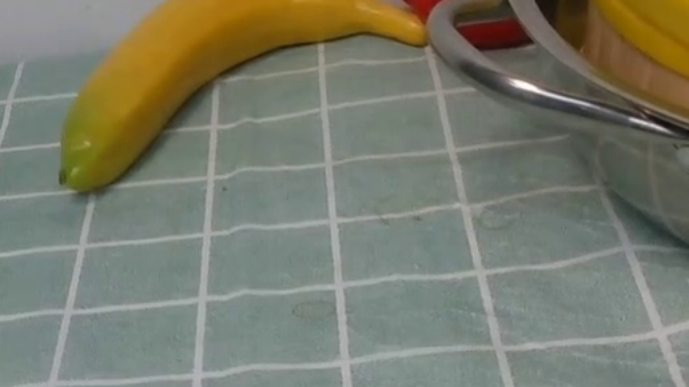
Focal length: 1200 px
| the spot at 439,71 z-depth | 517 millimetres |
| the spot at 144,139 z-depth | 478 millimetres |
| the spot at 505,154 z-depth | 459 millimetres |
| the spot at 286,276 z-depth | 408 millimetres |
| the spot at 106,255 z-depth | 426 millimetres |
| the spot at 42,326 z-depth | 395 millimetres |
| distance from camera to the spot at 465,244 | 415 millimetres |
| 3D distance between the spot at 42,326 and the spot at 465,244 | 146 millimetres |
